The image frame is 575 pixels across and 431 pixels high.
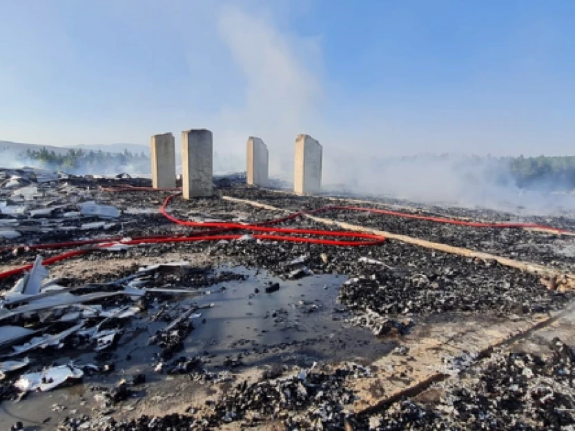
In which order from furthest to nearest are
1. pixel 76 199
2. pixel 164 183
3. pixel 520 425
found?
pixel 164 183 → pixel 76 199 → pixel 520 425

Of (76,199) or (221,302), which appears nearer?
(221,302)

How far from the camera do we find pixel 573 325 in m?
3.40

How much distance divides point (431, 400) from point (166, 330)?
2300mm

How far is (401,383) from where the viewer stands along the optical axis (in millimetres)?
2513

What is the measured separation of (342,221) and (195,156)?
22.3 ft

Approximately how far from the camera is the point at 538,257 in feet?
18.9

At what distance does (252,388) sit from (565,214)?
1450 cm

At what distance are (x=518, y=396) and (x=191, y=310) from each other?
9.66 feet

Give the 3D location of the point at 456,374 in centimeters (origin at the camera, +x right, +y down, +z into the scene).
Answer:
(126, 119, 260)

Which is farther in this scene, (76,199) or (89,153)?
(89,153)

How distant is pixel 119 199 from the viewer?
13261 millimetres

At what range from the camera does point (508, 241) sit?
7018 mm

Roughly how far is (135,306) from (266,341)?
1.53 m

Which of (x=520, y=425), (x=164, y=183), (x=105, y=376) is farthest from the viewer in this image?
(x=164, y=183)

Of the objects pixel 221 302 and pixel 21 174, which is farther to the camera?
pixel 21 174

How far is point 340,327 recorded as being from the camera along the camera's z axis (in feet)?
11.5

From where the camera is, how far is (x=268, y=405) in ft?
7.52

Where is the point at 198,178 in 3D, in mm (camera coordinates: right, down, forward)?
(-3260, -1375, 13426)

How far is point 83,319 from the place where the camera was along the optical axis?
346cm

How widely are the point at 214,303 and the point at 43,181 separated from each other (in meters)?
17.6

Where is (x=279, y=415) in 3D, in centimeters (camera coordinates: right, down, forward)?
(-5, 123, 220)

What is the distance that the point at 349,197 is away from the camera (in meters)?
15.2
